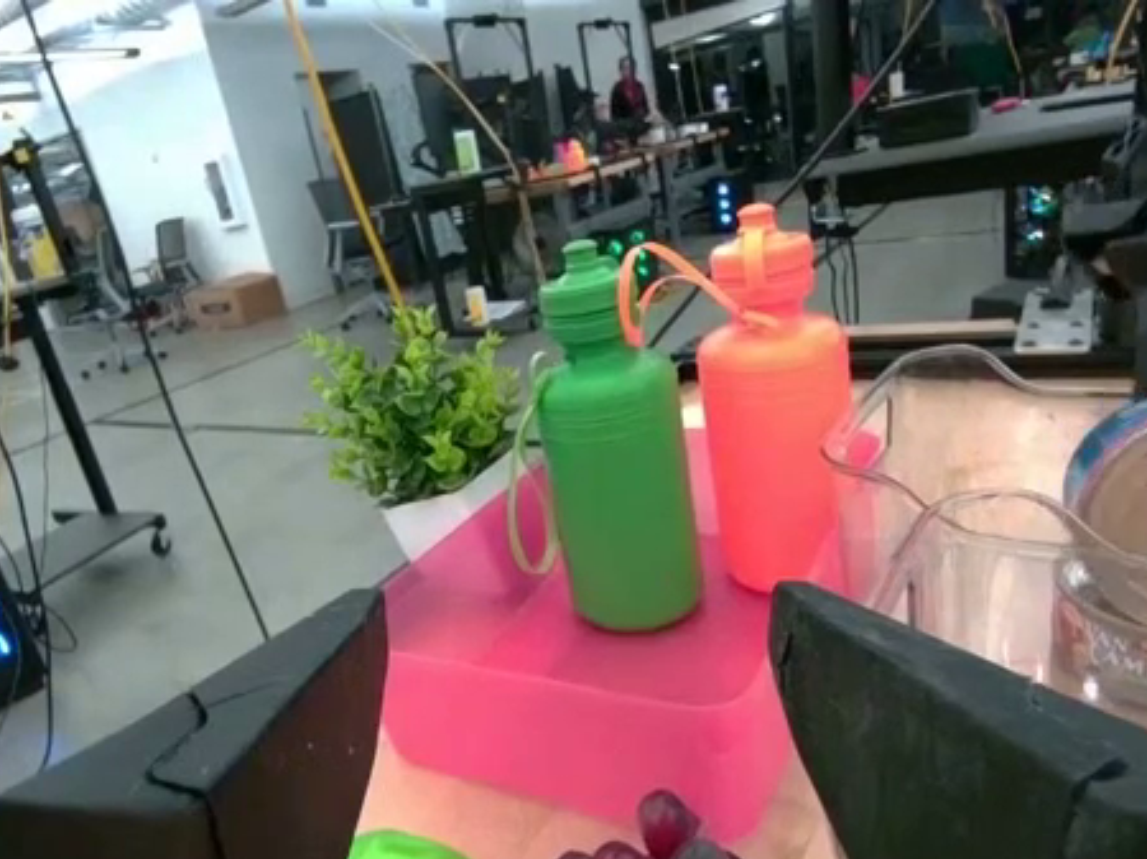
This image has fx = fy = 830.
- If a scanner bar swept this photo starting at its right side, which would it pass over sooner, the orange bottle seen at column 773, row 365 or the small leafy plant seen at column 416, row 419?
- the orange bottle
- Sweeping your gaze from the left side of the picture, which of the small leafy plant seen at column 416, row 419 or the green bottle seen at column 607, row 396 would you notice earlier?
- the small leafy plant
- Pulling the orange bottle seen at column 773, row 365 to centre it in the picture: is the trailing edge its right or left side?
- right
